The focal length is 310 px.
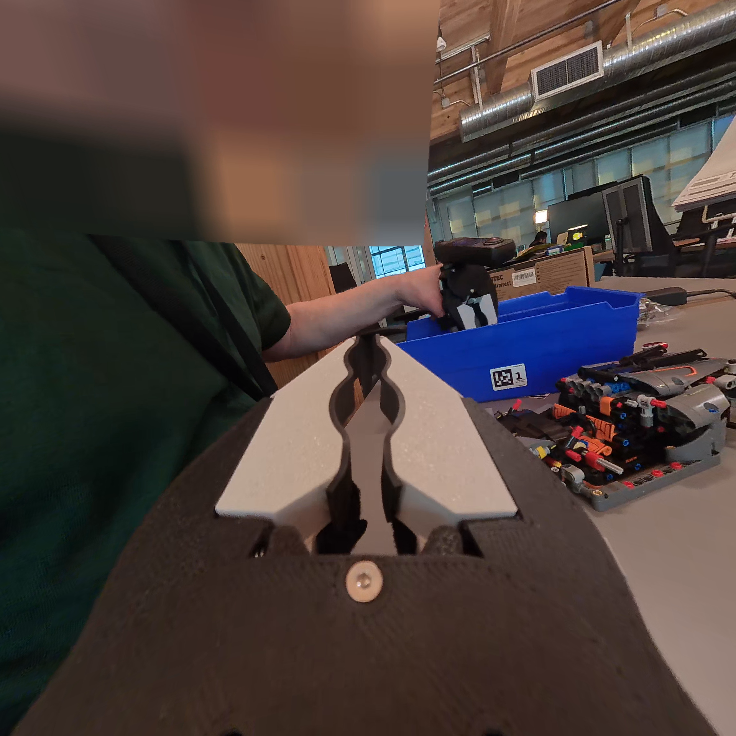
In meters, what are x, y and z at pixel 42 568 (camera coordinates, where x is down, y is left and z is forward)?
(0.105, 0.171, 0.162)

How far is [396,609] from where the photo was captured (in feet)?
0.15

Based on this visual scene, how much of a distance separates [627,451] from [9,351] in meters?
0.40

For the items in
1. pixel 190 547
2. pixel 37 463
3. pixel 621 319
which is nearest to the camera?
pixel 190 547

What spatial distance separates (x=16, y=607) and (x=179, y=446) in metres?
0.10

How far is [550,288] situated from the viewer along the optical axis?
0.85 m

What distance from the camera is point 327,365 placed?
0.357 ft

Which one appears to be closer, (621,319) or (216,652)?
(216,652)

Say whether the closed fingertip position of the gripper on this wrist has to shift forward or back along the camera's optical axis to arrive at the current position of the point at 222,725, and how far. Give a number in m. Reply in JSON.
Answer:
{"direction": "back", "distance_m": 0.116}

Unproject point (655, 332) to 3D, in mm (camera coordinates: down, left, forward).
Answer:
(-58, -466, 500)

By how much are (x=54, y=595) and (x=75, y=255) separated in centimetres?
20.3

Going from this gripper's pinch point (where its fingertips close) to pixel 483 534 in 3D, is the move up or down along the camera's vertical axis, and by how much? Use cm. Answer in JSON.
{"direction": "down", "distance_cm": 4.7}

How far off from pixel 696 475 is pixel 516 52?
19.092 ft

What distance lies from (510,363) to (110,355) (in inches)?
15.21

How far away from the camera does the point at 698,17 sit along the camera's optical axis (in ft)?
10.37

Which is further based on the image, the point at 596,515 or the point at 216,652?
the point at 596,515

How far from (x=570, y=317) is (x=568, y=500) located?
13.45 inches

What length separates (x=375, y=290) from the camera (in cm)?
52.0

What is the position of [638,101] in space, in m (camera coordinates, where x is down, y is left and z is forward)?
(-4.037, -4.083, 4.669)

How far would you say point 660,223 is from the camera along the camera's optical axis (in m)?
1.81

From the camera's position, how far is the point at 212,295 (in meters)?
0.30

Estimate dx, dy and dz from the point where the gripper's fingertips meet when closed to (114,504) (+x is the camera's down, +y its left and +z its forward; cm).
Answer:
(9.9, 15.8, 3.9)

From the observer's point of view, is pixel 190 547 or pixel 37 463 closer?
pixel 190 547

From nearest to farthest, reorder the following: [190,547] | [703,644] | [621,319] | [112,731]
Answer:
1. [112,731]
2. [190,547]
3. [703,644]
4. [621,319]

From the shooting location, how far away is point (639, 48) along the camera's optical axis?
3.32 meters

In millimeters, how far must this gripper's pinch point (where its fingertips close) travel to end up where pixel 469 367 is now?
272

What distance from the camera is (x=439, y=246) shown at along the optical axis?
0.45 meters
